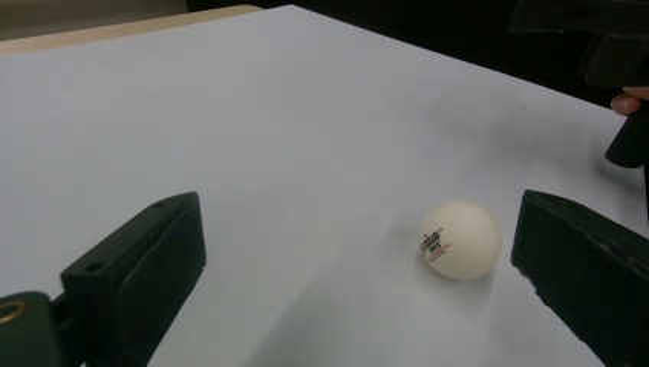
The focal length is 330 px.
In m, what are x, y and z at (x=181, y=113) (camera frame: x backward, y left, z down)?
(-0.262, 0.113, -0.055)

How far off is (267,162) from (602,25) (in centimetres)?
23.9

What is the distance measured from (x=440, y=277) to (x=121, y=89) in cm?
28.4

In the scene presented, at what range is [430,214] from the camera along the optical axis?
6.63 inches

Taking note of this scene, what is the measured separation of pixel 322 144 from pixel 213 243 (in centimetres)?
11.6

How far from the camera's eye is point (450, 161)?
26.2cm

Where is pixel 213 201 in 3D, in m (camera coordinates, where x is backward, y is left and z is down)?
(-0.198, 0.066, 0.010)

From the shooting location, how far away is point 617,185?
27.0cm

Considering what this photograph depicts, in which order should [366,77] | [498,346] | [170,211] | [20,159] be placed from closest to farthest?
[170,211], [498,346], [20,159], [366,77]

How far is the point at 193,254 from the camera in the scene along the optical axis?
0.082m

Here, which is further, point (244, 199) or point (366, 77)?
point (366, 77)

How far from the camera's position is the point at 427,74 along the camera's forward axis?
0.387 m

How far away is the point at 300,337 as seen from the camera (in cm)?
14.5

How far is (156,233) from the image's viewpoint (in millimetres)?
69

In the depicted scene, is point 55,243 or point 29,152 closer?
point 55,243

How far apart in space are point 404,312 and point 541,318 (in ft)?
0.236

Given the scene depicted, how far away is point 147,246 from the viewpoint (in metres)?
0.065

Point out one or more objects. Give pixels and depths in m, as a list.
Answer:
- ball [461, 239]: 0.154 m
